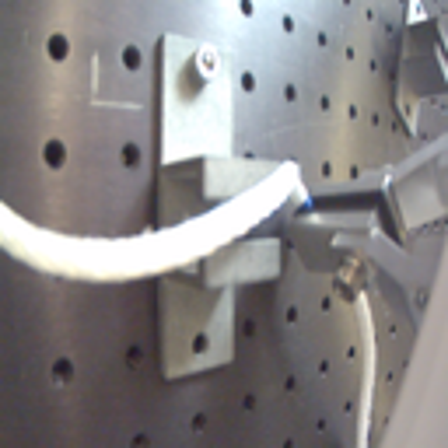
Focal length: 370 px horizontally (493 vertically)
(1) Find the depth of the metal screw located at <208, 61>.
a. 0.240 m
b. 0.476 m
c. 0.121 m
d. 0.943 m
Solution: c. 0.121 m
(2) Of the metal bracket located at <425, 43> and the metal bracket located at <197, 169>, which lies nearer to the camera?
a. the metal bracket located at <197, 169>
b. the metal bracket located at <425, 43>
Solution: a. the metal bracket located at <197, 169>
